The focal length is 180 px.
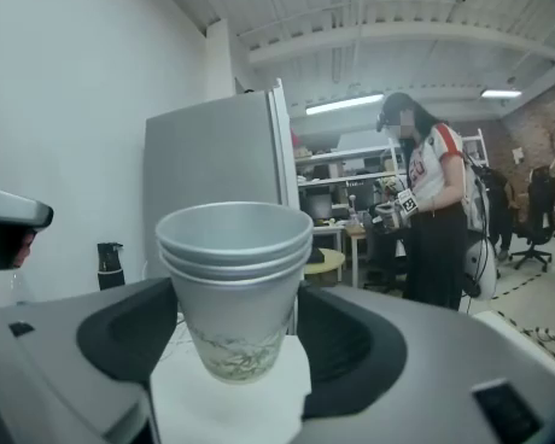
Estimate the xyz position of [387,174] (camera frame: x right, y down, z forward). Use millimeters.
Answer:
(1769, -687, 2712)

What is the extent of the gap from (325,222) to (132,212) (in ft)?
8.515

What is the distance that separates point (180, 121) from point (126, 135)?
0.930ft

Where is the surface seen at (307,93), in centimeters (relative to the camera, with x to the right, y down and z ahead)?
(59.1, -212.3, 265.0)

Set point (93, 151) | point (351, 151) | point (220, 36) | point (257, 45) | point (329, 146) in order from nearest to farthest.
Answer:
1. point (93, 151)
2. point (220, 36)
3. point (257, 45)
4. point (351, 151)
5. point (329, 146)

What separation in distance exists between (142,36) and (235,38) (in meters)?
1.137

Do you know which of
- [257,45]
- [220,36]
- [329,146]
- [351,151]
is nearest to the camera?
[220,36]

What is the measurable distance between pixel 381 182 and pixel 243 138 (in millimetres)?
1487

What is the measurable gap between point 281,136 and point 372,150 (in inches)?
116.63

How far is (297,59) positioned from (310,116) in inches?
62.16

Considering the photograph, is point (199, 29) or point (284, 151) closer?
point (284, 151)

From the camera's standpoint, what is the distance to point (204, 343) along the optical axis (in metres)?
0.082

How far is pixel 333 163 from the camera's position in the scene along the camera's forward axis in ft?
10.632

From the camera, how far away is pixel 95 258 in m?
0.446

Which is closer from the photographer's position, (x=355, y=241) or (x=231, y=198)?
(x=231, y=198)

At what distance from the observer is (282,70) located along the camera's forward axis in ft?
6.563

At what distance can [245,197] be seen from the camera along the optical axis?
1.779 feet

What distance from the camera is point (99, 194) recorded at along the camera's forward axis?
0.452 meters

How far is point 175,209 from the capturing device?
0.554 metres

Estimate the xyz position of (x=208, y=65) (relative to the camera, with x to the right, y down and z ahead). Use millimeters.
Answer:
(-522, -1289, 1090)

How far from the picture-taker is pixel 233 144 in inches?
20.80

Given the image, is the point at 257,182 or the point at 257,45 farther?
the point at 257,45

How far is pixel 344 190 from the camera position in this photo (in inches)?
117.51
